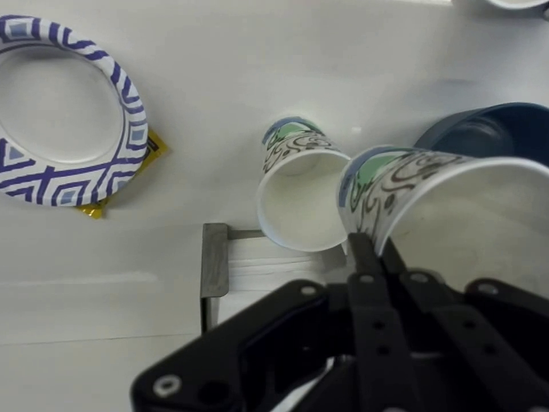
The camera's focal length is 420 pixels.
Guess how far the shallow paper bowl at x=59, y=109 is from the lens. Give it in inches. 14.3 inches
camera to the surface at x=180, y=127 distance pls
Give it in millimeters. 384 millimeters
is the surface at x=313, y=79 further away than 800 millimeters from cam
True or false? false
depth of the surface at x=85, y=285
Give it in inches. 18.5 inches
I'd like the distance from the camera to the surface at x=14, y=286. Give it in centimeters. 45.9 centimeters
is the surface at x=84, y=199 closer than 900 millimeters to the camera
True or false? true
